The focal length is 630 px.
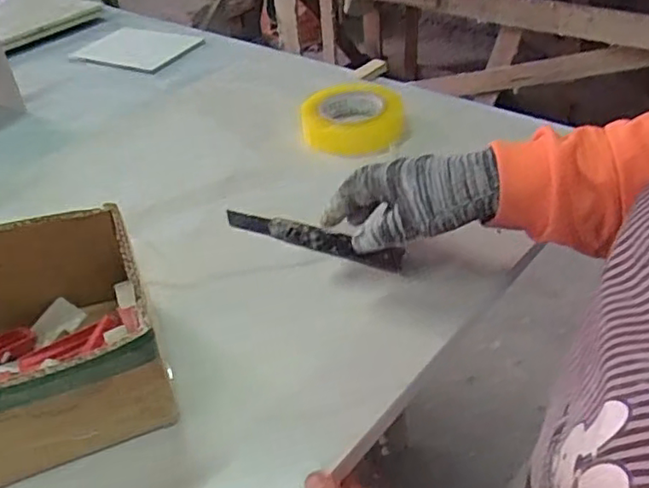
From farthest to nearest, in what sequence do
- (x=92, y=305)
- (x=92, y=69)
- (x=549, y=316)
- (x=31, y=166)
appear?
(x=549, y=316) > (x=92, y=69) > (x=31, y=166) > (x=92, y=305)

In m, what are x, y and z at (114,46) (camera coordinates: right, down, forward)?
(-0.380, -0.358, 1.128)

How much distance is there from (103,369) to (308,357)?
16.9 cm

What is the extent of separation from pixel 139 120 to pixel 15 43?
470 mm

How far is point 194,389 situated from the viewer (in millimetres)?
484

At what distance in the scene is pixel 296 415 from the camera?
1.509 ft

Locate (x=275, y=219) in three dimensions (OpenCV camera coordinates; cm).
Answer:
(-4.9, -2.4, 62.3)

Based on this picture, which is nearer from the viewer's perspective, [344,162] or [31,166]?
[344,162]

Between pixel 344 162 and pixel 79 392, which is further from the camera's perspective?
pixel 344 162

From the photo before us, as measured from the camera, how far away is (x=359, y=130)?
0.726 meters

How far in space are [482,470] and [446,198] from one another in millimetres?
1063

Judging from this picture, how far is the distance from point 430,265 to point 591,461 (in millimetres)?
320

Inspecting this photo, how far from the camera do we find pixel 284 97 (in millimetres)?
855

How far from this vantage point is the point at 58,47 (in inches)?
46.49

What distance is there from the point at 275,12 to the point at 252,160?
2.003 m

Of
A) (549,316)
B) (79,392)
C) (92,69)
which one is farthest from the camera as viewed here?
(549,316)

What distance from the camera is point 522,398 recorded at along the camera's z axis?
1488 mm

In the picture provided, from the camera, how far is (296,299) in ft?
1.844

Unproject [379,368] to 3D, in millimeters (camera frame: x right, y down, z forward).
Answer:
(43, 97, 490)

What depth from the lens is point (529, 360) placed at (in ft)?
5.044

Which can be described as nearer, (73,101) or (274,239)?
(274,239)

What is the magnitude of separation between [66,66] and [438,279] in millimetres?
839

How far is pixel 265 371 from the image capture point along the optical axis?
49.6 cm
